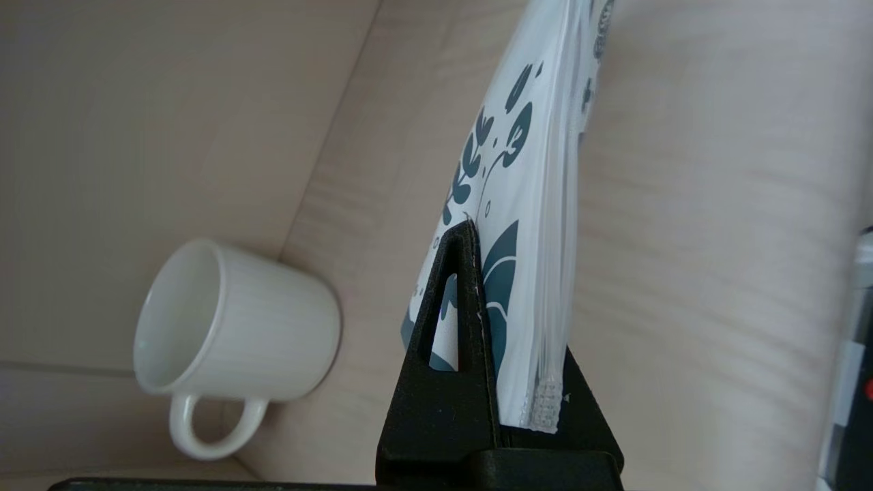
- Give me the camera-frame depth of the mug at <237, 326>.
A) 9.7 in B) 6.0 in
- A)
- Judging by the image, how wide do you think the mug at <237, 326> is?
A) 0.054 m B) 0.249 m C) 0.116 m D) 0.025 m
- C)
